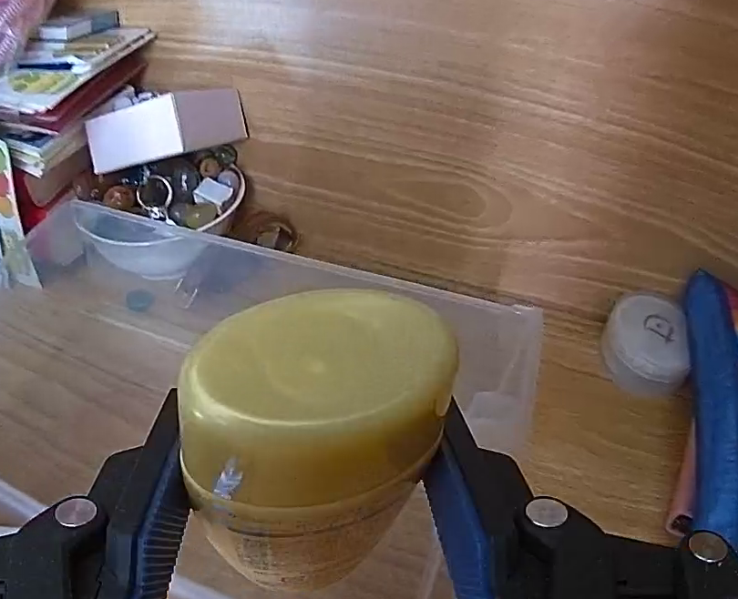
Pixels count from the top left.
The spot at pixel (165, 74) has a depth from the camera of 13.2 inches.
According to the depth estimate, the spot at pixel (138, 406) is 10.8 inches from the camera.
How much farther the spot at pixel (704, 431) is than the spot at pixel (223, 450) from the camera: 6.0 inches.
